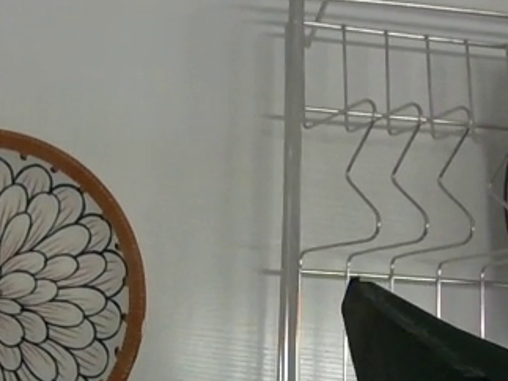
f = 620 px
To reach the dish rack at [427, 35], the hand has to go right.
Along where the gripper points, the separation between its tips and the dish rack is 307 mm.
